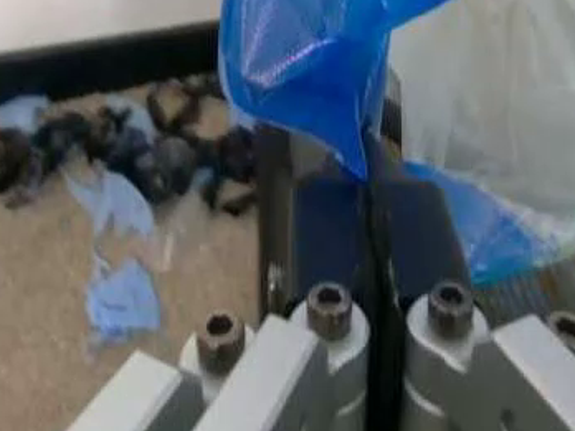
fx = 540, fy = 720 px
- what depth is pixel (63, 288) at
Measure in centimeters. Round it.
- 45 centimetres
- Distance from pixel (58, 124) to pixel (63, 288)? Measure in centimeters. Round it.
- 15 centimetres
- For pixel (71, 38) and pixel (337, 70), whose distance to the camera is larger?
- Pixel (71, 38)
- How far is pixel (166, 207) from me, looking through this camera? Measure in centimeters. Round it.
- 49 centimetres
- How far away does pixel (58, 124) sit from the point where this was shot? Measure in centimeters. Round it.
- 54 centimetres
